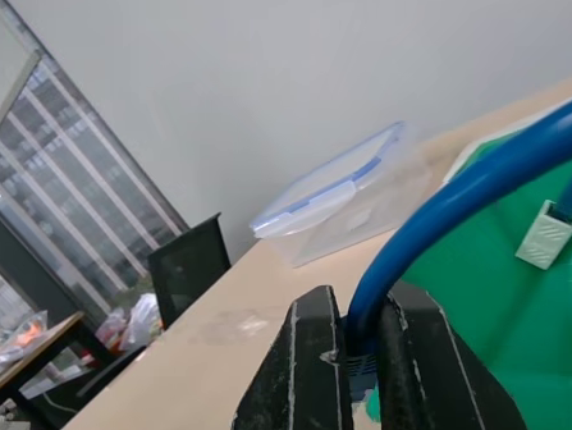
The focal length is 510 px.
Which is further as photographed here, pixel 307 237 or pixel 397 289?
pixel 307 237

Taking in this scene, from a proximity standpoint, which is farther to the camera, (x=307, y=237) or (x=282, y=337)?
(x=307, y=237)

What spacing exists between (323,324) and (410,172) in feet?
1.45

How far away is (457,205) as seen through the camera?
63 mm

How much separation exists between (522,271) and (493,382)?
0.22 meters

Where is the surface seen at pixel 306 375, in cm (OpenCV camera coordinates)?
(0.3, 2.1, 6.5)

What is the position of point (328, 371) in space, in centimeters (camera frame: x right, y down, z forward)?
(0.6, 2.1, 6.5)

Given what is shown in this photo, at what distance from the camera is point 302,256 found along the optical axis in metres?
0.59

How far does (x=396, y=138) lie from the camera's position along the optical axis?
491mm

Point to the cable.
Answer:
(517, 154)

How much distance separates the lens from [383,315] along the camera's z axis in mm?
80

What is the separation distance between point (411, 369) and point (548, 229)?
8.64 inches

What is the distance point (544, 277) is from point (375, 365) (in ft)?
0.70

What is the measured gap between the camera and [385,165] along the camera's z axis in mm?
469

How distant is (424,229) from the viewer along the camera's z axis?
0.07m

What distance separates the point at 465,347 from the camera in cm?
6.9

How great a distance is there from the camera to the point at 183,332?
2.303ft
